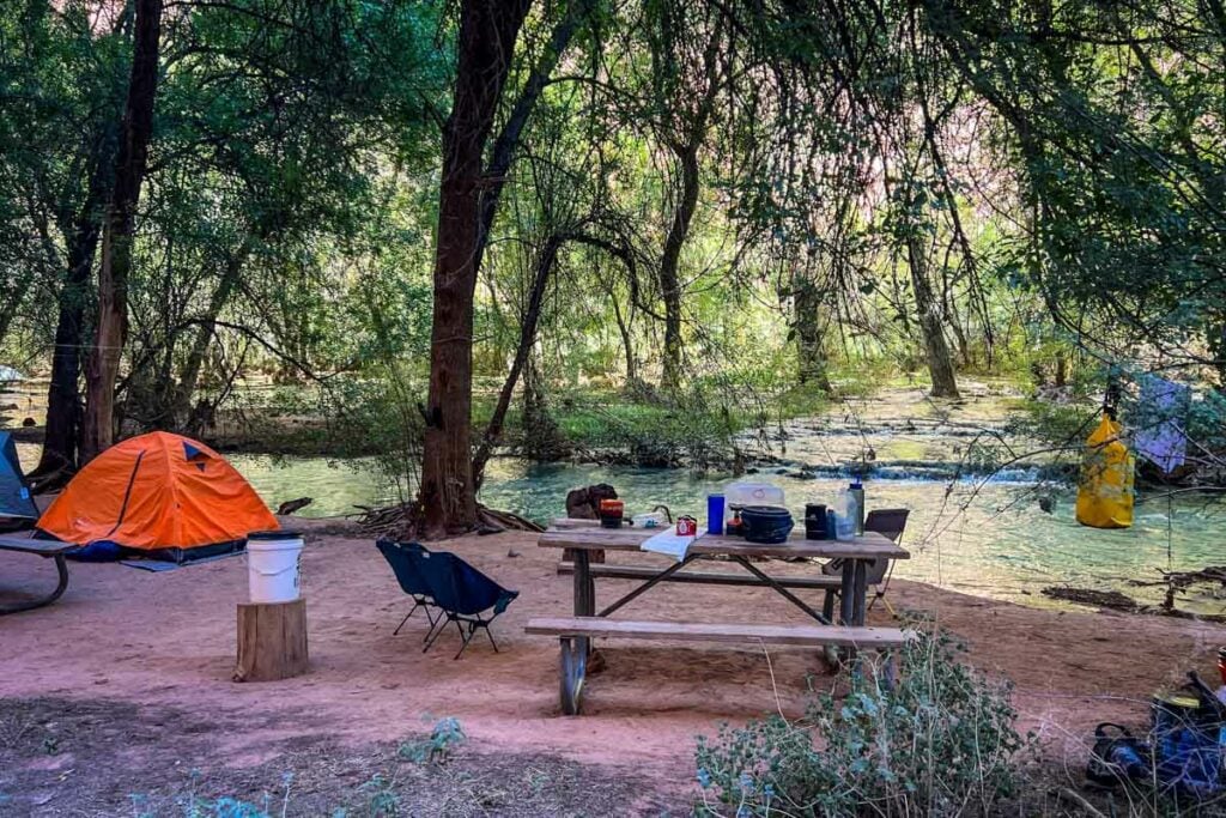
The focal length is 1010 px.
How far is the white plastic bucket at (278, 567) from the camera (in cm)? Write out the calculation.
Opposite edges: (274, 531), (274, 603)
True size ≈ 37.6 cm
Size in the image = 603 − 531 = 72 px
Depth = focal length × true size ÷ size in the image = 1010 × 37.6 ÷ 72 = 527.4 cm
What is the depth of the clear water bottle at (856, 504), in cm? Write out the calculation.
Opposite edges: (855, 480), (858, 535)
True size ≈ 27.7 cm
Size in the image = √((858 − 855)² + (535 − 480)²) = 55 px
Depth = focal length × true size ÷ size in the image = 1010 × 27.7 ÷ 55 = 508.7 cm
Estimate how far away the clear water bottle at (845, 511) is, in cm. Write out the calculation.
Opposite edges: (844, 488), (846, 540)
True size ≈ 26.1 cm
Size in the image = √((846 − 844)² + (540 − 488)²) = 52 px
Depth = focal length × true size ÷ size in the image = 1010 × 26.1 ÷ 52 = 506.9 cm
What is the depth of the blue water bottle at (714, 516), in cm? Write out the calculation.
Opposite edges: (715, 493), (715, 535)
True size ≈ 20.8 cm
Size in the image = 535 − 493 = 42 px
Depth = focal length × true size ÷ size in the image = 1010 × 20.8 ÷ 42 = 500.2 cm
